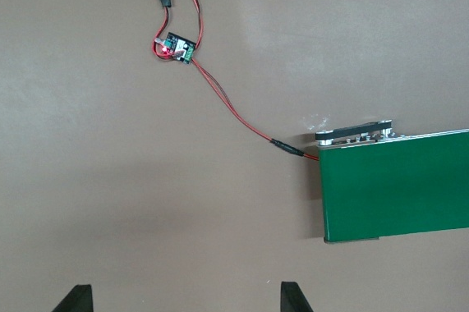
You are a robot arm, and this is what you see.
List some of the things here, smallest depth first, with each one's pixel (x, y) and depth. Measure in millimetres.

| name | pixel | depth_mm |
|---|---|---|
| green rectangular panel | [408, 185] | 472 |
| small green circuit board | [174, 43] | 516 |

